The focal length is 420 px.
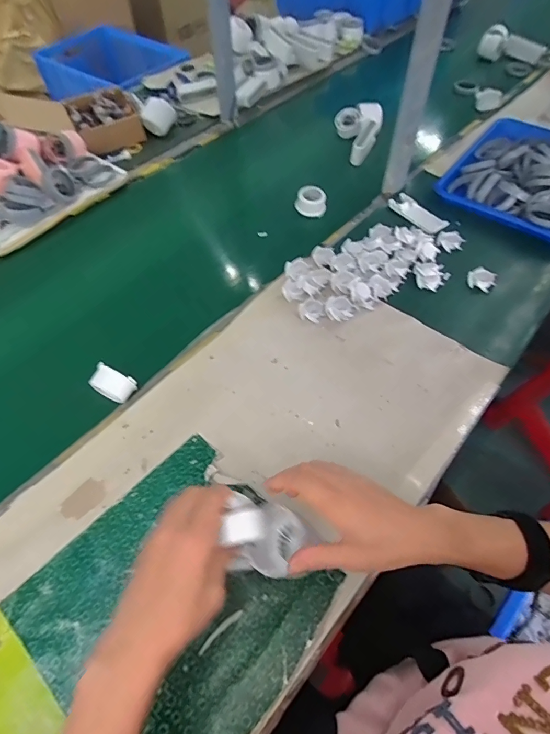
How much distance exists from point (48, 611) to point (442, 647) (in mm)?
408

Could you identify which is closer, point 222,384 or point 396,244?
point 222,384

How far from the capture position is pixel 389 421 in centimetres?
51.6

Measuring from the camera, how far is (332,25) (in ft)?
3.650

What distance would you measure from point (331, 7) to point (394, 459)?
1.352 metres

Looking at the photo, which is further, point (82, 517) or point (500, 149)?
point (500, 149)

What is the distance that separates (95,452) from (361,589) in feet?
1.071

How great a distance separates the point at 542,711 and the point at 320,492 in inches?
7.13

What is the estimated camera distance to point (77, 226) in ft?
2.591

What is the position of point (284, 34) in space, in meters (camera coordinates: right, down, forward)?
(0.022, -0.780, 0.987)

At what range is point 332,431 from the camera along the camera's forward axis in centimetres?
50.6

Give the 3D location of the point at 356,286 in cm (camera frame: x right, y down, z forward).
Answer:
(11.7, -11.6, 60.1)

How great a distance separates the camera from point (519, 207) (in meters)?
0.707

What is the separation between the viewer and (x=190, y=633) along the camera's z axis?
281 millimetres

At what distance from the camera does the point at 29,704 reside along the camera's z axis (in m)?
0.362

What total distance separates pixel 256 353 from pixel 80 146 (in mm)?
582

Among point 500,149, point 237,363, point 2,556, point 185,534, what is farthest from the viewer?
point 500,149

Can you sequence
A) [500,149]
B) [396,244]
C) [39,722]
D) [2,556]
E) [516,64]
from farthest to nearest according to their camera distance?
[516,64], [500,149], [396,244], [2,556], [39,722]

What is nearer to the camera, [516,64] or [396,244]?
[396,244]

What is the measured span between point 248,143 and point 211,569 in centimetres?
97.6

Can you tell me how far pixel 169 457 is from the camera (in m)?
0.487

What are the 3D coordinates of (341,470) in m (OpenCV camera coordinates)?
(0.059, 0.093, 0.375)

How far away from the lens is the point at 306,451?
491 millimetres
